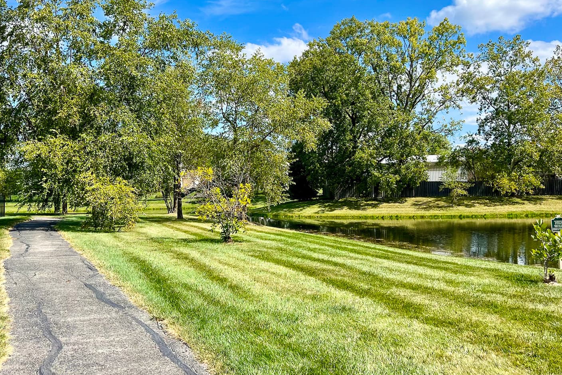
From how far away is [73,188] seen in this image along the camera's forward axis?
18343 millimetres

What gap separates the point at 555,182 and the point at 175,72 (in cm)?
3882

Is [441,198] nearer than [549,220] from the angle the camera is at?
No

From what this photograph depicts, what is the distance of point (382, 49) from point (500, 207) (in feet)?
58.0

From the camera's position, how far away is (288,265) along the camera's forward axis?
10.4m

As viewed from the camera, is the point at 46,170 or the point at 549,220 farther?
the point at 549,220

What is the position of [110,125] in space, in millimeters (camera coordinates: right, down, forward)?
(-8155, -2941, 20470)

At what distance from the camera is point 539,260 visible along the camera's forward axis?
1413 cm

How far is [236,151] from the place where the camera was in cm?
2788

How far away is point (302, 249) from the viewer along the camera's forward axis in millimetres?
13348

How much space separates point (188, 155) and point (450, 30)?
91.5 feet

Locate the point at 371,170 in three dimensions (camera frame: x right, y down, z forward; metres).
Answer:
(8.11, -1.59, 40.15)

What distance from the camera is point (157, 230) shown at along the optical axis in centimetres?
1902

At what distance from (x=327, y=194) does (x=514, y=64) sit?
21.7 metres

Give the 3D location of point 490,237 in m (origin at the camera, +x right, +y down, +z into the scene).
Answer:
(9.46, 2.25, 20.56)

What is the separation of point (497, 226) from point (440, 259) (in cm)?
1555

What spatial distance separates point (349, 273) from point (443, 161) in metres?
38.9

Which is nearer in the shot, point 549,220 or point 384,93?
point 549,220

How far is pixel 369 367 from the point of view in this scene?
435 cm

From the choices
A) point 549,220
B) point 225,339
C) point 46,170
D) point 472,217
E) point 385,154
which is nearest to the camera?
point 225,339

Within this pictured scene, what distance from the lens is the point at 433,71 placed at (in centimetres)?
4123

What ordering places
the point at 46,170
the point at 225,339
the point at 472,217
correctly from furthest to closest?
the point at 472,217, the point at 46,170, the point at 225,339

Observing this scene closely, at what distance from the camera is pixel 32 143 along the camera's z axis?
18.3 meters
